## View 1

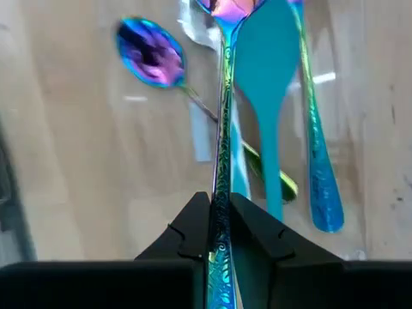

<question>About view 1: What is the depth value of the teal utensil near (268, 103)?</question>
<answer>Approximately 15.4 centimeters.</answer>
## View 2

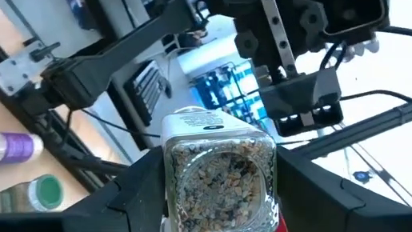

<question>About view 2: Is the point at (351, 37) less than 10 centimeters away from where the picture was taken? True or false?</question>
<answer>False.</answer>
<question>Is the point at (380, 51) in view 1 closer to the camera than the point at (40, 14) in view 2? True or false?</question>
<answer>True.</answer>
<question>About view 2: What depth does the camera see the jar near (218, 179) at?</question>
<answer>Approximately 9.7 centimeters.</answer>
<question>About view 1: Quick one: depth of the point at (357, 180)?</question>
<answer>Approximately 15.9 centimeters.</answer>
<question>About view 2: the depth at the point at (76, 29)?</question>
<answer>Approximately 260.6 centimeters.</answer>
